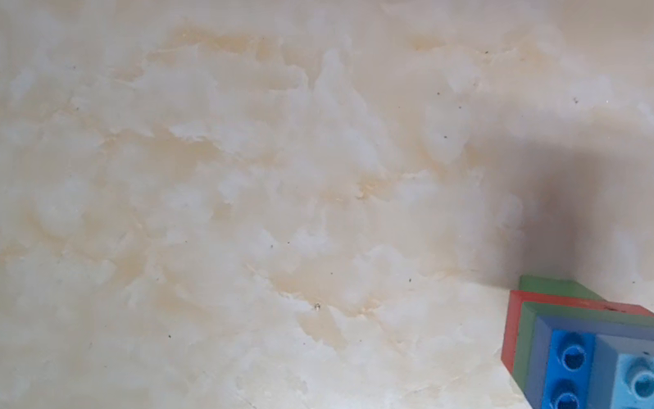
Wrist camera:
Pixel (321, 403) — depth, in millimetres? Looks like 288 mm.
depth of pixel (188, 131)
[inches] That's 11.1 in.
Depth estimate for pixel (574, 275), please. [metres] Somewhere near 0.276 m.
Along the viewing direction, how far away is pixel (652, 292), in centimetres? Roughly 27.4 cm.
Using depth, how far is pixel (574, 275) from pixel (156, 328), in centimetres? I'd say 21.6 cm.
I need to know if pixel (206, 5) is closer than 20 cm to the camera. nope
